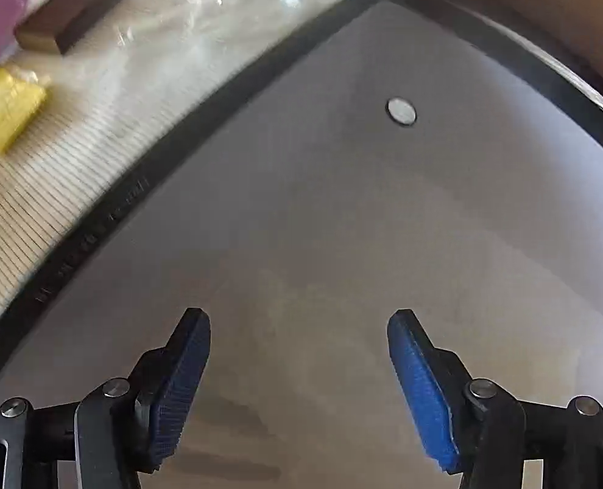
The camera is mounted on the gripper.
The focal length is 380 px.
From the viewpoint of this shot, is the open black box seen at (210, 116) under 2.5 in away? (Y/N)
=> N
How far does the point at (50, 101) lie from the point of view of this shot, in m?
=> 0.22 m
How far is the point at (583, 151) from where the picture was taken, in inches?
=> 5 in
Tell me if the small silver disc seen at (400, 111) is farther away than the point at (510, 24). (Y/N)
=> N
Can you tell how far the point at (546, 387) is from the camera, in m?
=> 0.18 m
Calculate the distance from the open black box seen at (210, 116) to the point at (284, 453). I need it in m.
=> 0.15 m
